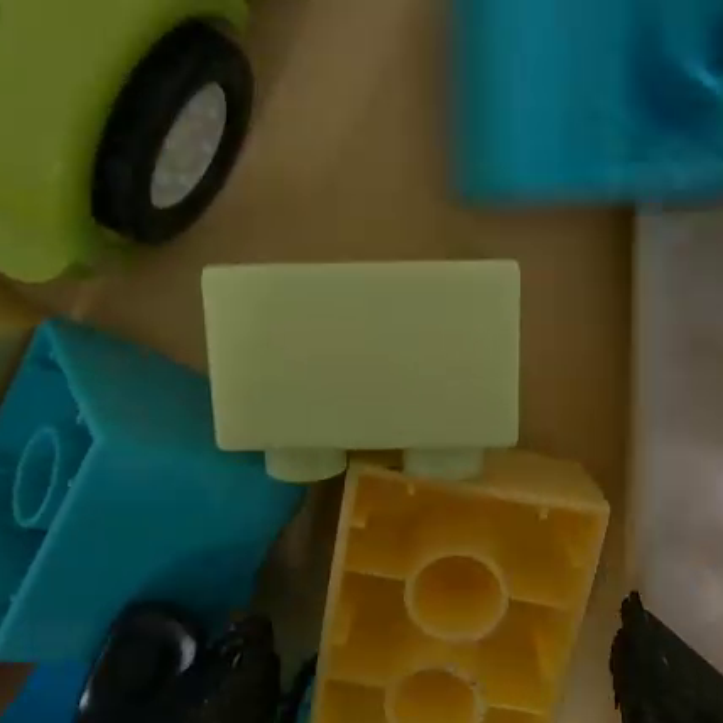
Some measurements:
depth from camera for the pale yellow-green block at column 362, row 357 about 0.068 m
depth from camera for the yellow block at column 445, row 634 about 0.082 m
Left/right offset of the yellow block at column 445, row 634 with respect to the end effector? right 0.001 m
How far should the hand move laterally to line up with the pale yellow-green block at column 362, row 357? left 0.008 m
